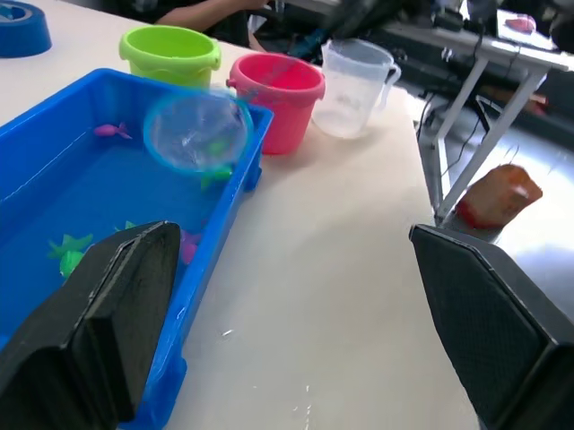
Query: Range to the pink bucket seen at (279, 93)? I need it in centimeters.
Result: ~35.1 cm
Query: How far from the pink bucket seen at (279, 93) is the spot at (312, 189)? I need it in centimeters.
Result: ~11.0 cm
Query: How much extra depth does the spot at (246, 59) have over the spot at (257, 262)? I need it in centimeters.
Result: ~10.3 cm
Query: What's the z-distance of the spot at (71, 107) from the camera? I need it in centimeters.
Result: ~31.0 cm
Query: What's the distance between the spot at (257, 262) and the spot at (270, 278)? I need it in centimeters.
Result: ~1.8 cm
